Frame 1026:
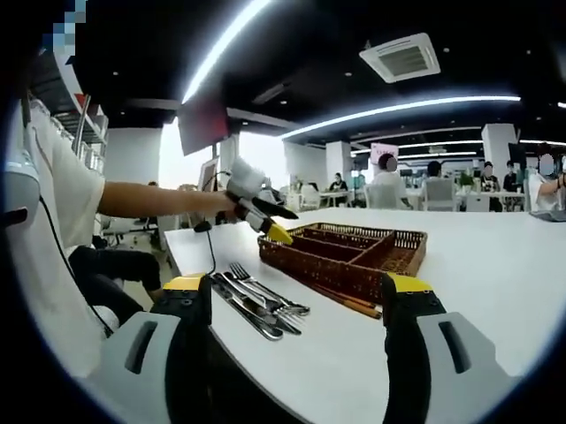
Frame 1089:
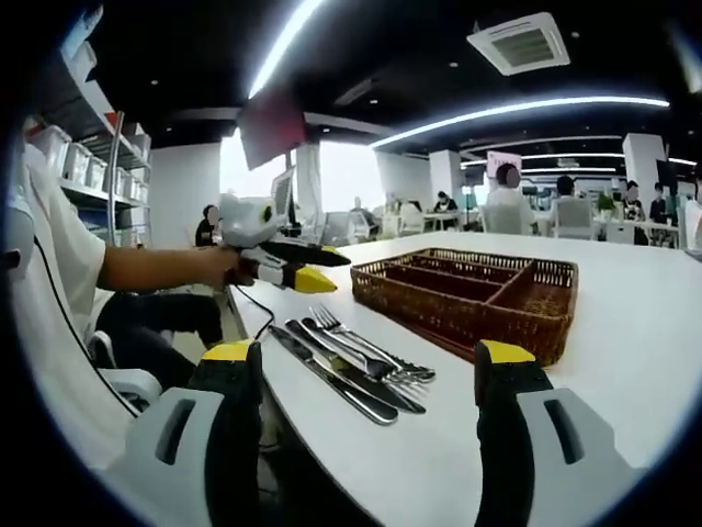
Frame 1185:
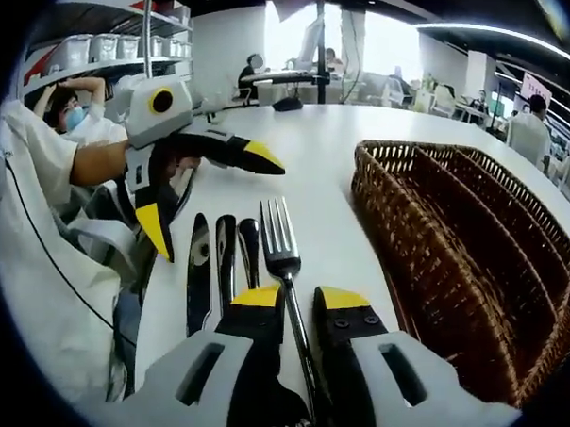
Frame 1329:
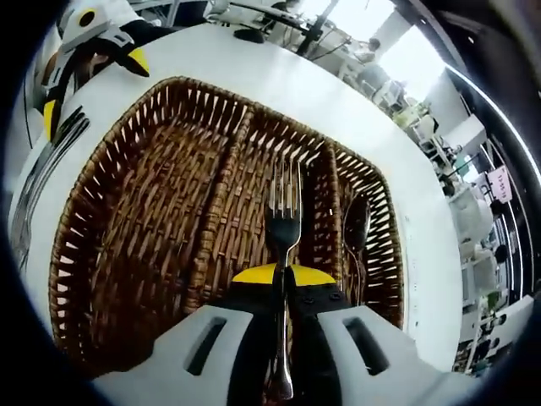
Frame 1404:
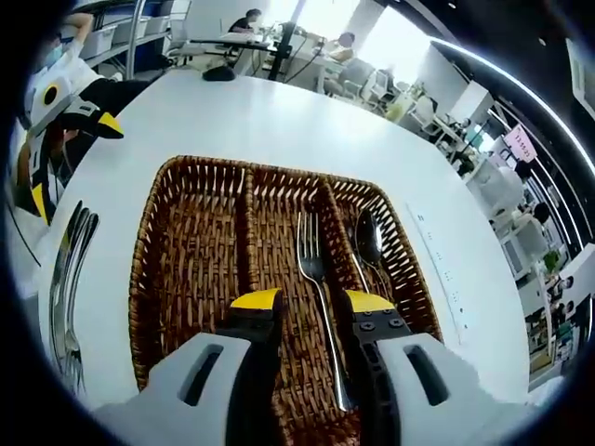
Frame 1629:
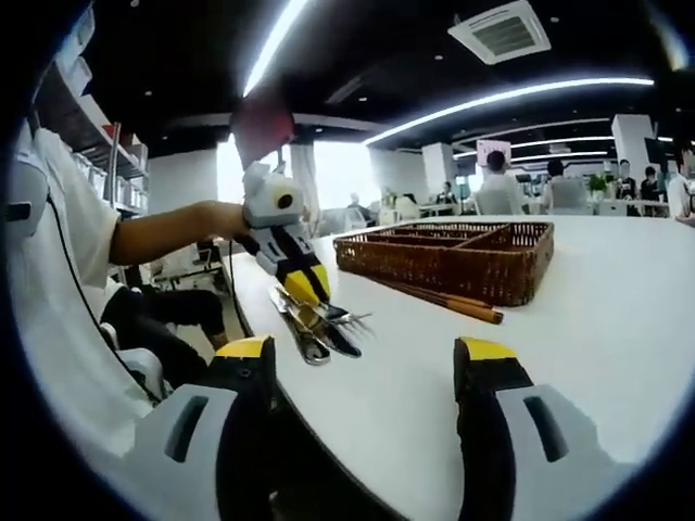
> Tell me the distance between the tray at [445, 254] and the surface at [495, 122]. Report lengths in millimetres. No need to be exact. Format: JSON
{"result_mm": 5111}
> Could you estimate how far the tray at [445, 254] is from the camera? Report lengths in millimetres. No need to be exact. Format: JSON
{"result_mm": 237}
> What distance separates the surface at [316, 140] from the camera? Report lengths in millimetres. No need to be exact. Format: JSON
{"result_mm": 4557}
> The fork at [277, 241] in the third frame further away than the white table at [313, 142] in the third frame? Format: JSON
{"result": false}
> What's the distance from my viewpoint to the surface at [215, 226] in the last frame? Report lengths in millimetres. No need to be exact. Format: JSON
{"result_mm": 300}
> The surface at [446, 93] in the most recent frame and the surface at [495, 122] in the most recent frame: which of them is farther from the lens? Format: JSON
{"result": "surface at [495, 122] in the most recent frame"}
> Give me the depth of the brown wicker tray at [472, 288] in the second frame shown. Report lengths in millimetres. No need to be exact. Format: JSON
{"result_mm": 305}
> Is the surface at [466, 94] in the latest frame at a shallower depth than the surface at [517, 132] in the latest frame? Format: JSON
{"result": true}
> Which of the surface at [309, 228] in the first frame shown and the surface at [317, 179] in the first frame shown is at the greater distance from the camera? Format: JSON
{"result": "surface at [317, 179] in the first frame shown"}
